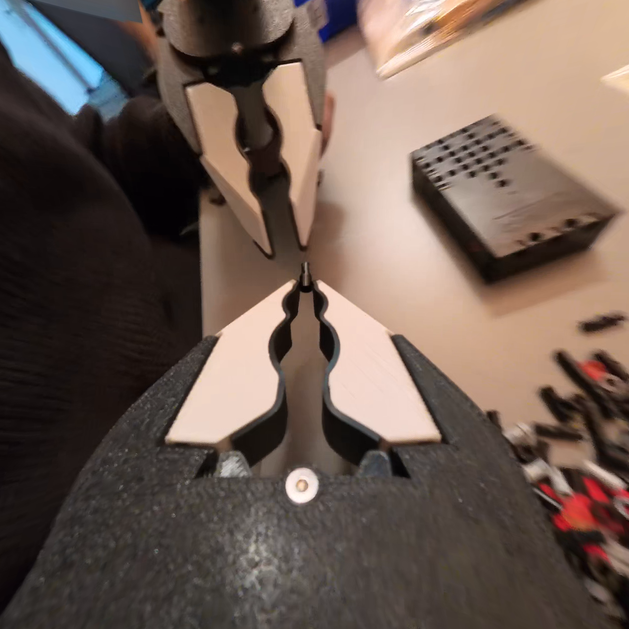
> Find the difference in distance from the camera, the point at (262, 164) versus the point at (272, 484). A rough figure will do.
17 centimetres.
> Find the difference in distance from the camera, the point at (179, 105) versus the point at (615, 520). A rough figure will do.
5 centimetres.
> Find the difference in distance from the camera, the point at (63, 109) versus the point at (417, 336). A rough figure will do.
10 centimetres.
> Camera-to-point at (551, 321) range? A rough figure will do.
14 centimetres.
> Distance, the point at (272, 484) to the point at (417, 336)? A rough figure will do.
13 centimetres.
